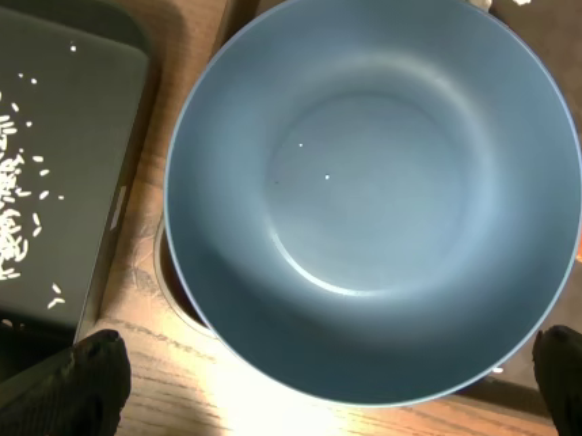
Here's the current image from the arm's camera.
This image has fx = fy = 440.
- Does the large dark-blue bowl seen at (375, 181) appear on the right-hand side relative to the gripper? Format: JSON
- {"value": true}
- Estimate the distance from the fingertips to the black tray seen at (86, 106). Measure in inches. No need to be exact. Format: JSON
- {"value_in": 8}
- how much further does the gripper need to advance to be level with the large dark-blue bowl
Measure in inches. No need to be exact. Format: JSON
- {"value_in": 6}
